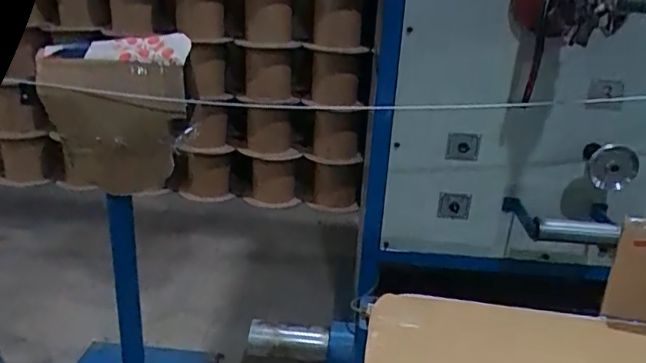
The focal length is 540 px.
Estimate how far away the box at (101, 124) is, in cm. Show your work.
Opposite edges: (118, 38), (118, 195)
Real size ≈ 36.7 cm
Size in pixels = 195 - 38 = 157 px
Depth = focal length · real size / size in pixels = 540 · 36.7 / 157 = 126.2 cm
